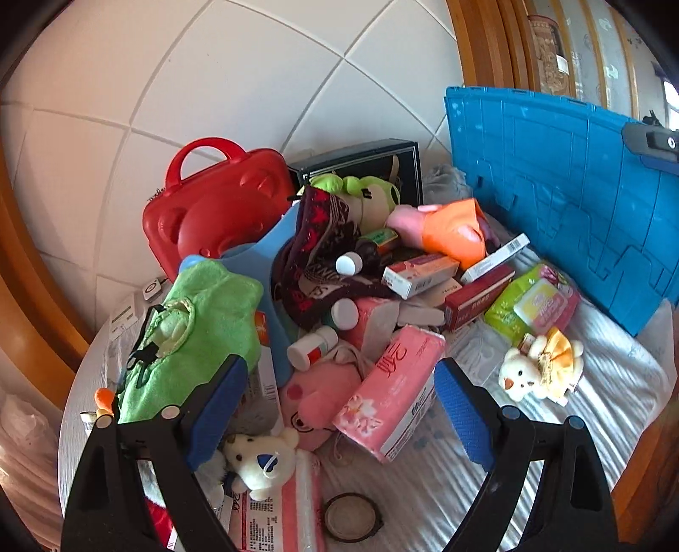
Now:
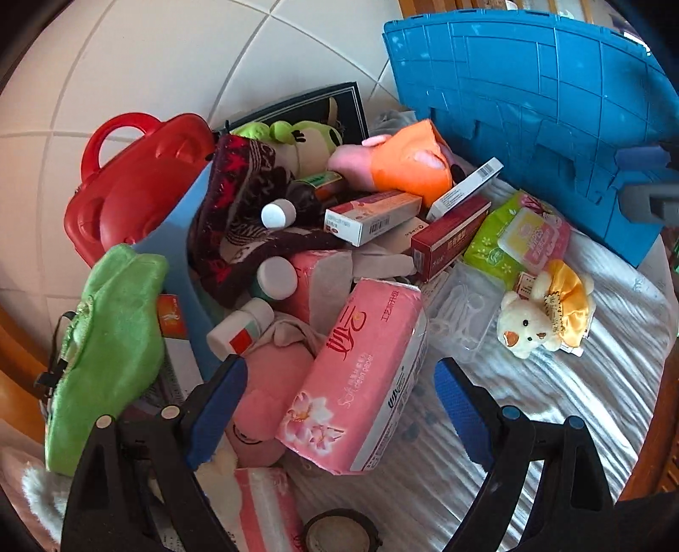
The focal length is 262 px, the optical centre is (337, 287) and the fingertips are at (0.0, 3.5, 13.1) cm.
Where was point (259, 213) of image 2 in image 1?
[333, 260]
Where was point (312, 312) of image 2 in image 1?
[364, 343]
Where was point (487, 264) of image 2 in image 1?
[501, 324]
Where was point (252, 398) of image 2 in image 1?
[312, 397]
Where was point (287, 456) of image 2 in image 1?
[325, 446]
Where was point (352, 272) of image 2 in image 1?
[398, 317]
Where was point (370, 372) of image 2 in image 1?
[404, 387]
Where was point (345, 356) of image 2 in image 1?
[389, 375]
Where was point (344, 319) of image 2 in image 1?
[391, 351]
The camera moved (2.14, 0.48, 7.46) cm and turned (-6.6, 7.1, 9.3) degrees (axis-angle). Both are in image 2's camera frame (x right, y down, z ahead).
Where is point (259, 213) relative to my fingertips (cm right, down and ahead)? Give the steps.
Match in image 1: (333, 260)
Lens distortion: too large to triangulate
Estimated depth ≈ 24.5 cm
Right of the camera ≈ -7.8 cm
Down from the camera ≈ -7.3 cm
From the fingertips = (right, down, depth) - fingertips = (-7.8, -7.3, 24.5) - (0.0, 3.5, 13.1) = (-7.8, -10.8, 11.4) cm
Is that point where the fingertips would close? no
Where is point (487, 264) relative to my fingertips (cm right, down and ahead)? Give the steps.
Match in image 1: (501, 324)
Lens distortion: too large to triangulate
Estimated depth ≈ 24.0 cm
Right of the camera ≈ 15.6 cm
Down from the camera ≈ -2.4 cm
From the fingertips = (right, down, depth) - fingertips = (15.6, -2.4, 24.0) - (0.0, 3.5, 13.1) = (15.6, -5.9, 10.9) cm
Is that point where the fingertips would close? no
